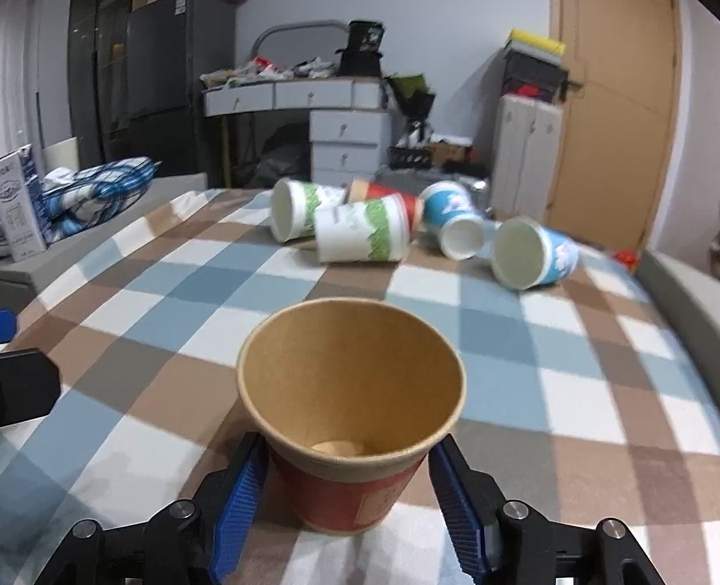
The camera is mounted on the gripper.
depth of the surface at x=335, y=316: 13.2 centimetres
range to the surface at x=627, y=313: 31.9 centimetres
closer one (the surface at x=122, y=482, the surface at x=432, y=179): The surface at x=122, y=482
